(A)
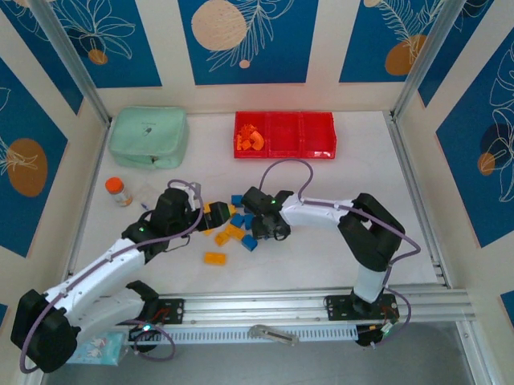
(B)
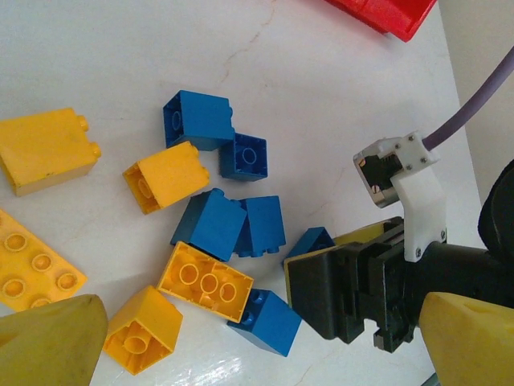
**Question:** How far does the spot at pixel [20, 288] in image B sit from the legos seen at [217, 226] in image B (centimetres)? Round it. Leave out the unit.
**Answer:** 11

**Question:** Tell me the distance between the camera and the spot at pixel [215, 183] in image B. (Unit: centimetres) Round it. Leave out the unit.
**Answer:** 25

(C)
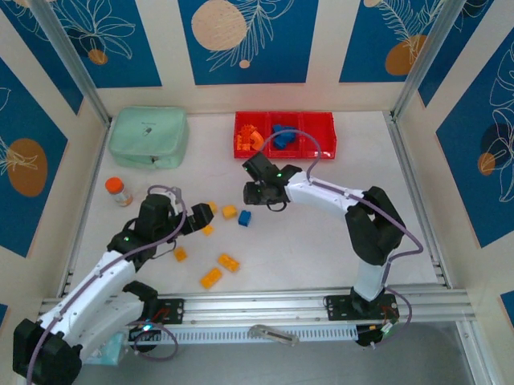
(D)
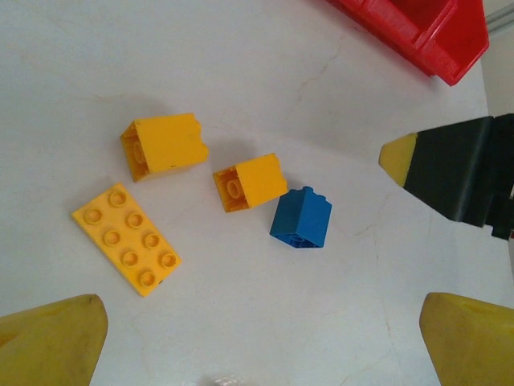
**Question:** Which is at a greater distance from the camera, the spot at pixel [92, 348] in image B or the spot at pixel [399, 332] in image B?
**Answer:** spot at pixel [399, 332] in image B

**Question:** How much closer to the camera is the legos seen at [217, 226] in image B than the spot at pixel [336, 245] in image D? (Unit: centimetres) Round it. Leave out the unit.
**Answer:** 10

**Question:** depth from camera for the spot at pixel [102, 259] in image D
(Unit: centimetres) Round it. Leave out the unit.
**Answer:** 18

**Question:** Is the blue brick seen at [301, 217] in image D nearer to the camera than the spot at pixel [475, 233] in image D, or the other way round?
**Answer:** blue brick seen at [301, 217] in image D

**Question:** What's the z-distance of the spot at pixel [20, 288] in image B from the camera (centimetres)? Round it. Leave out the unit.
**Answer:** 16

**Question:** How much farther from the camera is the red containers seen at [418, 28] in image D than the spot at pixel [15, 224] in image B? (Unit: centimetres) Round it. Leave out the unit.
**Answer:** 23

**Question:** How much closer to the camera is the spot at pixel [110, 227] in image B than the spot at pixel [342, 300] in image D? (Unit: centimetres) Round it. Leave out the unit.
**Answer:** 10

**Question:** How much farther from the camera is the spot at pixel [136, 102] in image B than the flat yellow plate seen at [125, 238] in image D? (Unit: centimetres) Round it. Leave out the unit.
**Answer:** 4

